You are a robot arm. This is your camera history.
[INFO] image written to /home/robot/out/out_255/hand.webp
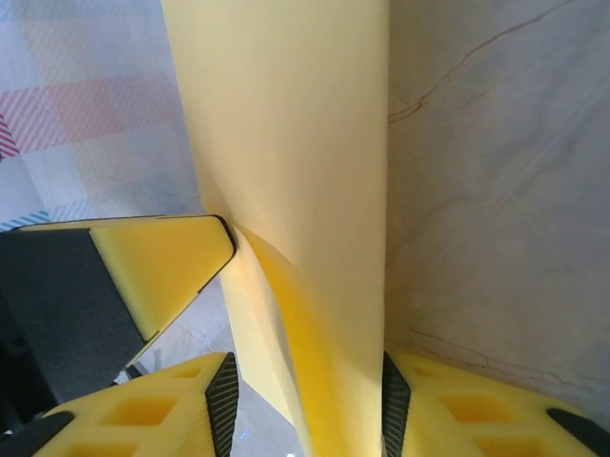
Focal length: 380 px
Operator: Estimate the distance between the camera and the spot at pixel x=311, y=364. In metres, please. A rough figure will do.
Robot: 0.11 m.
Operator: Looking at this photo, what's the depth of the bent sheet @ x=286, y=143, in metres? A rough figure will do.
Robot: 0.09 m.
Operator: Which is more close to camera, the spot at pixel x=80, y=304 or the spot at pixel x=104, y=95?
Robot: The spot at pixel x=80, y=304.
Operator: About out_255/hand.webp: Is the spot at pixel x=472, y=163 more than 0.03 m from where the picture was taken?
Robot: Yes.
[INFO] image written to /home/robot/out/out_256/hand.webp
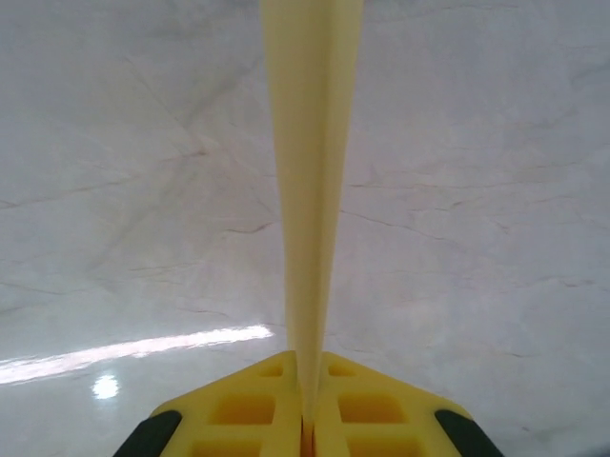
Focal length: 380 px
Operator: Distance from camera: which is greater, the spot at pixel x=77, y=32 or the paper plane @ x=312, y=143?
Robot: The paper plane @ x=312, y=143.
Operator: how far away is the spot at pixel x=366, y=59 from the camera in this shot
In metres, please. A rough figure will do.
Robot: 0.23 m.
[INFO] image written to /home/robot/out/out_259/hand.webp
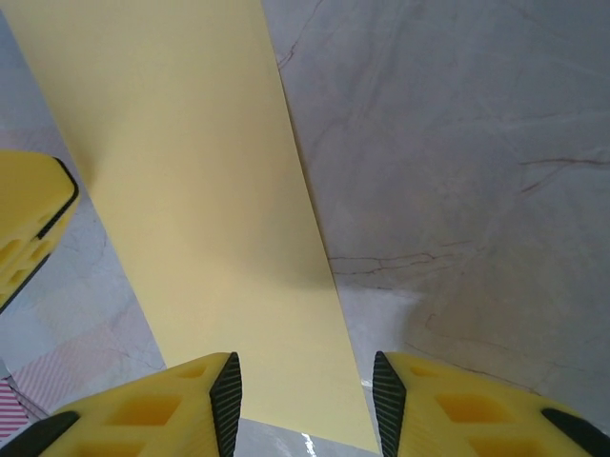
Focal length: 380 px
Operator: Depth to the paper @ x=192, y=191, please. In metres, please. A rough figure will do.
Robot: 0.12 m.
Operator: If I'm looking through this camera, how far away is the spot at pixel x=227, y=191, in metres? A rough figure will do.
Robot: 0.11 m.
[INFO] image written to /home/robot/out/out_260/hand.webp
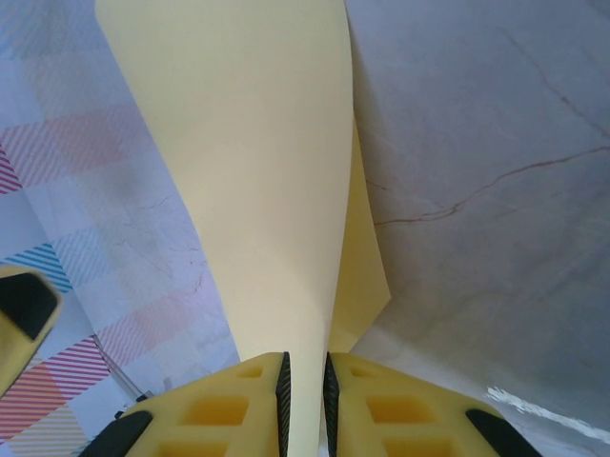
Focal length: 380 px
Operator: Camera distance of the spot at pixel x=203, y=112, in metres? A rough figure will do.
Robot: 0.12 m.
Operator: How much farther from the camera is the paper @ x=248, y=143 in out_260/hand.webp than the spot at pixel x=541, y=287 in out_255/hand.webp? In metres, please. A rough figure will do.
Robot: 0.05 m.
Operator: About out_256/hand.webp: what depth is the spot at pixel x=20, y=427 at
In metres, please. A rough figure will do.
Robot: 0.20 m.
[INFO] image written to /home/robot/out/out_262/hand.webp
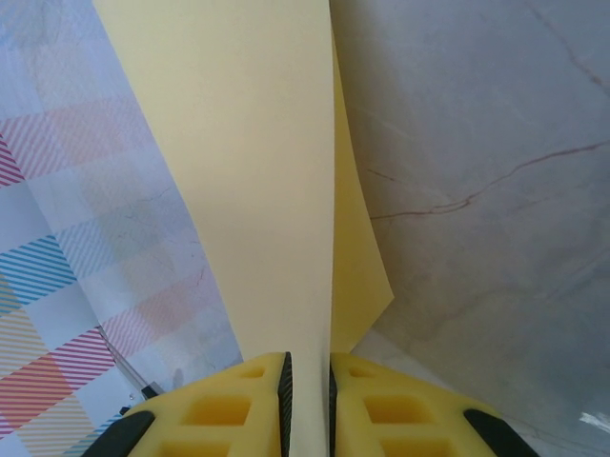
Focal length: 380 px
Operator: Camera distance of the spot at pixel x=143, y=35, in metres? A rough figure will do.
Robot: 0.13 m.
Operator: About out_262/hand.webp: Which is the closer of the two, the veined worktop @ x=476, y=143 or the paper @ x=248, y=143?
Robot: The veined worktop.
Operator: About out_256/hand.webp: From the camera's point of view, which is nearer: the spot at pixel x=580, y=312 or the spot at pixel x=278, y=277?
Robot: The spot at pixel x=278, y=277.
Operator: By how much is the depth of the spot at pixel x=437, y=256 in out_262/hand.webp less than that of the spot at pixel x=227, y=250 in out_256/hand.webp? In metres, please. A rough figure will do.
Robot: 0.14 m.
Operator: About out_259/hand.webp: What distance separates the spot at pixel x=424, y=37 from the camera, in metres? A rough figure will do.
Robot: 0.07 m.
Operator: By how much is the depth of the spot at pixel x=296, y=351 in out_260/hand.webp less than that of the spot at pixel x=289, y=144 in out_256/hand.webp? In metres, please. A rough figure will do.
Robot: 0.08 m.
